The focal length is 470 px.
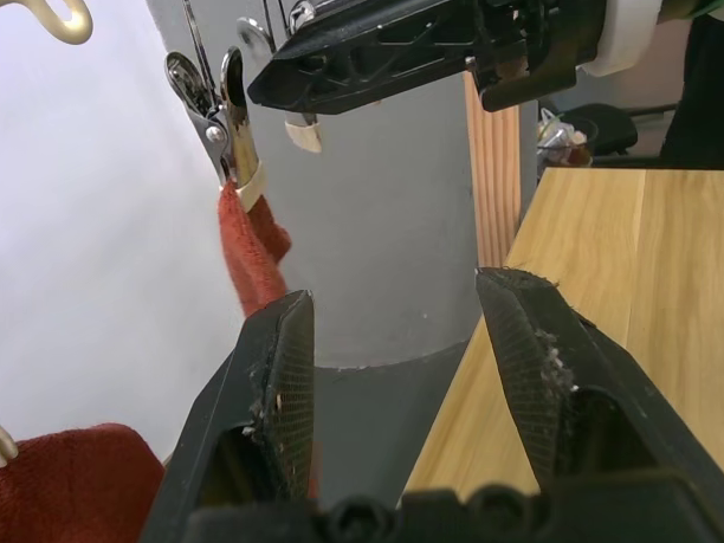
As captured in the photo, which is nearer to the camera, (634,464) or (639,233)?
(634,464)

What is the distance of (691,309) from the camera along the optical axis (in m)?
0.311

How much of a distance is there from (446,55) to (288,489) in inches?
4.90

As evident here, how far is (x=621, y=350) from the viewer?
70mm

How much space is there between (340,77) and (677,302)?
0.974 ft

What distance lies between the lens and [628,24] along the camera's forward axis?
13.2 centimetres

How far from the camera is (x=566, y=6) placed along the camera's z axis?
129 mm

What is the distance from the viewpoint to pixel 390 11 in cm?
13.0

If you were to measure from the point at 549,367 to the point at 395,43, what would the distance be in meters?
0.106

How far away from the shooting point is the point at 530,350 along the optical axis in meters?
0.074

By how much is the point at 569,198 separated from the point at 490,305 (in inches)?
15.62

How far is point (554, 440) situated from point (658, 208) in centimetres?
41.8

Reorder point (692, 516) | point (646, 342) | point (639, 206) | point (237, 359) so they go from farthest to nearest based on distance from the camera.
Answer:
point (639, 206) > point (646, 342) > point (237, 359) > point (692, 516)

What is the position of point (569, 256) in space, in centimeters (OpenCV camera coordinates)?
(17.0, -1.2, 37.7)

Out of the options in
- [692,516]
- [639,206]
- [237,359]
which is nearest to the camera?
[692,516]

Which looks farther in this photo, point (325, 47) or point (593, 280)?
point (593, 280)

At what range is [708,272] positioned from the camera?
335 mm

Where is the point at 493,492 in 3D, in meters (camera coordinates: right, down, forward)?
(0.016, 0.027, 0.057)

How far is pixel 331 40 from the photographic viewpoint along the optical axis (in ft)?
0.446

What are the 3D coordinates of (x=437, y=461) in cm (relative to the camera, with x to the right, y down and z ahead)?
(4.4, 11.1, 26.9)

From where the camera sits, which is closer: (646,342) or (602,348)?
(602,348)

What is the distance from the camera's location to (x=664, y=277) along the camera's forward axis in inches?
13.37

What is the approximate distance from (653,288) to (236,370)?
34.8 centimetres
